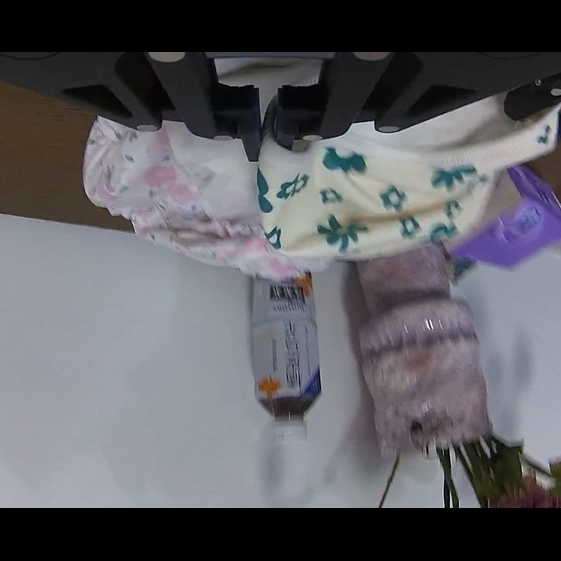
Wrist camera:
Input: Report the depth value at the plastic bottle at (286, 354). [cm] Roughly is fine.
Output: Approx. 30 cm
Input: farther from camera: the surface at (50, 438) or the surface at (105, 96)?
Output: The surface at (50, 438)
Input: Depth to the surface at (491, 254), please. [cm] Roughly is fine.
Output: Approx. 30 cm
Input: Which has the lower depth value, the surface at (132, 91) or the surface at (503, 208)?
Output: The surface at (132, 91)
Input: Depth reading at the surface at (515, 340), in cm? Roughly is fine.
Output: Approx. 54 cm
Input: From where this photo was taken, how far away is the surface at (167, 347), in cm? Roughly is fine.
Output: Approx. 33 cm
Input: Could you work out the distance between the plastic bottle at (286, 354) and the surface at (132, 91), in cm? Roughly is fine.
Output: Approx. 26 cm
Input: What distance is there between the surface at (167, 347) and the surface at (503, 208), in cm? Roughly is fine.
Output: Approx. 33 cm
